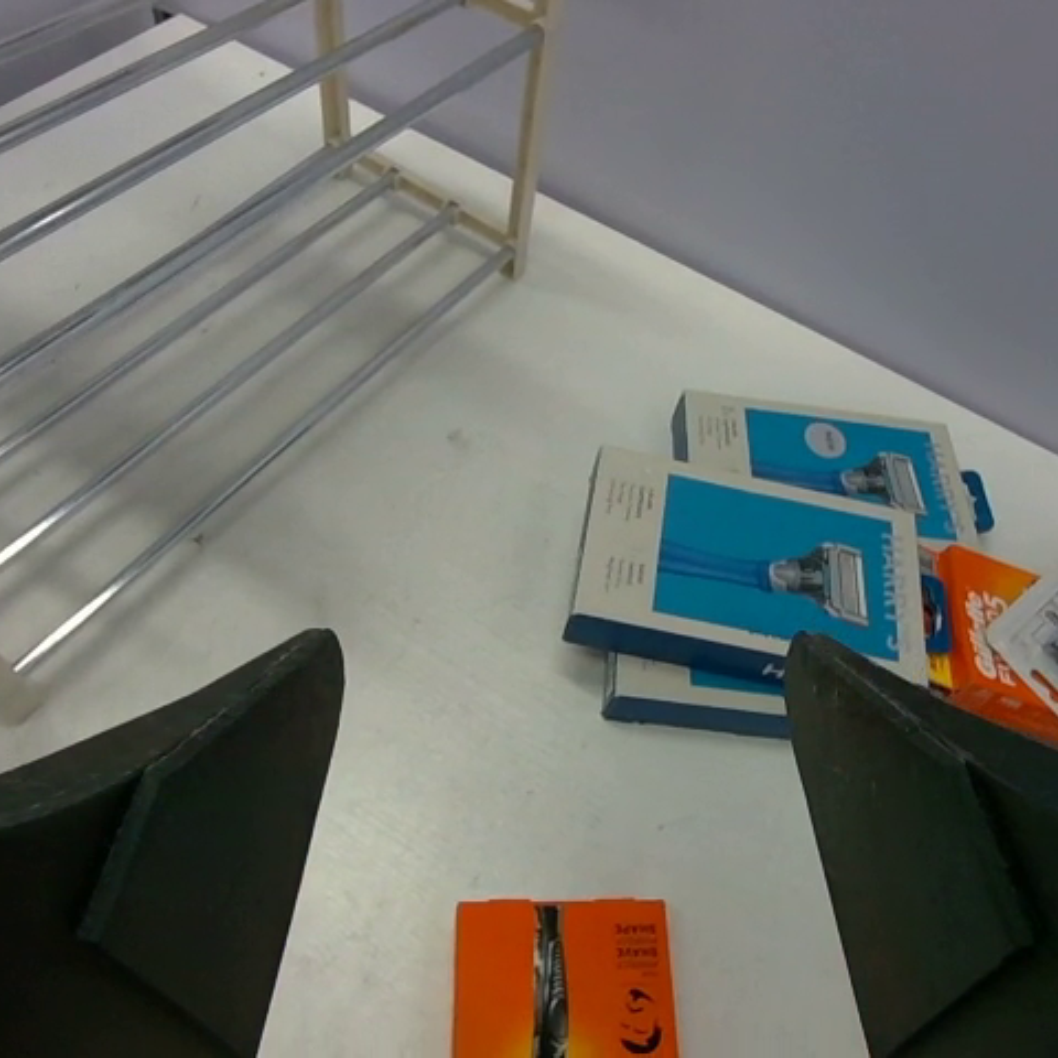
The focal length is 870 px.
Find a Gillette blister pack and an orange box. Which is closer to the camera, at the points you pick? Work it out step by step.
Gillette blister pack: at (708, 567), depth: about 46.7 cm
Orange box: at (556, 979), depth: about 38.5 cm
Compare the depths: 38.5 < 46.7
Answer: orange box
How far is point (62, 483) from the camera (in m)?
0.51
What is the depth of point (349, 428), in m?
0.57
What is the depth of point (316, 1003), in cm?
38.8
